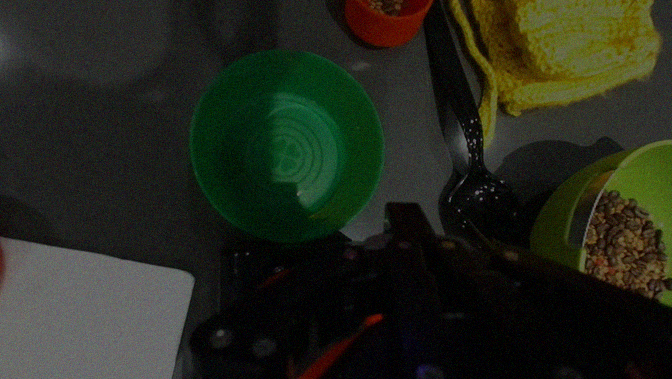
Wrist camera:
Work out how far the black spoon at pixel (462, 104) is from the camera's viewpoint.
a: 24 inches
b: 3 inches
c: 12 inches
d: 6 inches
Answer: c: 12 inches
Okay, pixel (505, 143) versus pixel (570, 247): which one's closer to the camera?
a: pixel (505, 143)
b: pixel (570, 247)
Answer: b: pixel (570, 247)
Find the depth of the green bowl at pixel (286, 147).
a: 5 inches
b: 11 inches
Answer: b: 11 inches
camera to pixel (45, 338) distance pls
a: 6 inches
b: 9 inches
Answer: b: 9 inches
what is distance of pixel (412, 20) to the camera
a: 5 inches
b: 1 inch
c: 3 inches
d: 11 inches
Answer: d: 11 inches
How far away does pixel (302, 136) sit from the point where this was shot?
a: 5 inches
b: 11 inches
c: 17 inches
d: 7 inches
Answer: b: 11 inches
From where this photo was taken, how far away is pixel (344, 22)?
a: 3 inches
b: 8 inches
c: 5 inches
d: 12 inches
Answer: d: 12 inches
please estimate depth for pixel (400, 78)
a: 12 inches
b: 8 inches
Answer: a: 12 inches
